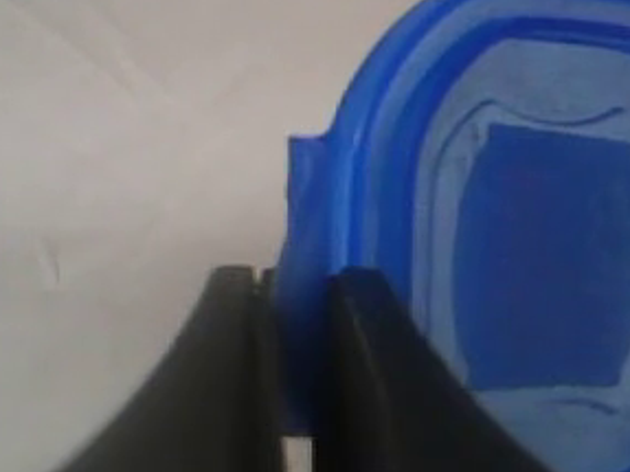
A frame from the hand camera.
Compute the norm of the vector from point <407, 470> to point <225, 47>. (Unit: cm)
36.9 cm.

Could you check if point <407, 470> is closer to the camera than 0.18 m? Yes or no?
Yes.

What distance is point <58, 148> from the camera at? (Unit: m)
0.429 m.

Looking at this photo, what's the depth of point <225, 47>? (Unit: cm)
43.2 cm.

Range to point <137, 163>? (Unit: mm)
437 mm.

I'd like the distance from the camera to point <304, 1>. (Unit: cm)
43.4 cm.

